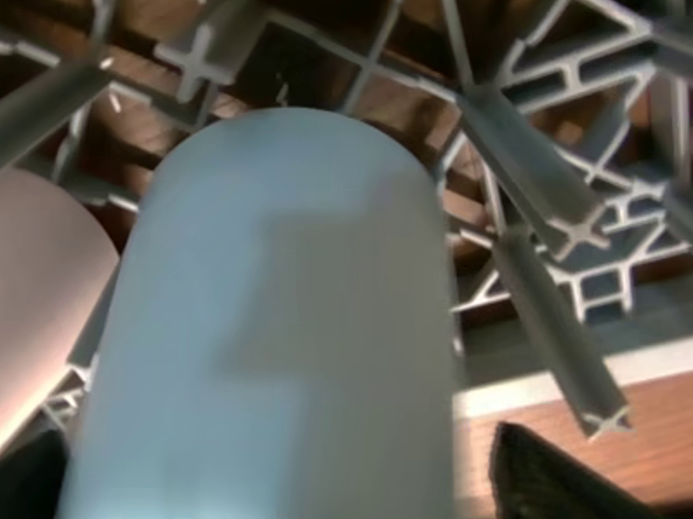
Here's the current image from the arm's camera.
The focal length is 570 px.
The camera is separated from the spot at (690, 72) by 0.156 m.
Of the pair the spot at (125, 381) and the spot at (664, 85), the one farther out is the spot at (664, 85).
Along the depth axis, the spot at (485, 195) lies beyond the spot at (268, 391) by 0.120 m.
